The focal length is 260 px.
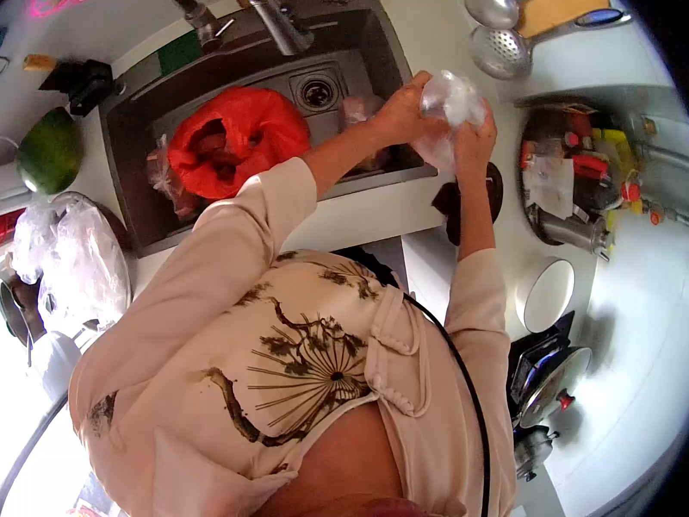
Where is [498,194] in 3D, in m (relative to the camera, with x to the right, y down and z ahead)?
(0.314, -0.129, 0.458)

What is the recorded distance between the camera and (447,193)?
0.491 metres

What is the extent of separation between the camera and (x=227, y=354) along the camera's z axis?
0.138 meters

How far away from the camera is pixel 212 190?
0.474 metres

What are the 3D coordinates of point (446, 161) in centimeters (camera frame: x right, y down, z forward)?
(17.5, -16.1, 40.0)

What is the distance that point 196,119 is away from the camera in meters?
0.422

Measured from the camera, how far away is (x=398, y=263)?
1.351m

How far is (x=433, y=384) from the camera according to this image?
0.199 metres

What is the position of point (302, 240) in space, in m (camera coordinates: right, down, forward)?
(-0.083, -0.035, 0.520)

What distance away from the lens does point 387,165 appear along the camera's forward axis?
2.018 ft

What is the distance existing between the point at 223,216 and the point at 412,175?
0.364 m

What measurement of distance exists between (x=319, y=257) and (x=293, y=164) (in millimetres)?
160

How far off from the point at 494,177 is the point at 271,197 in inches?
16.92

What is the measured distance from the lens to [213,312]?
158 mm

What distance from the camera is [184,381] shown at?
0.111 metres
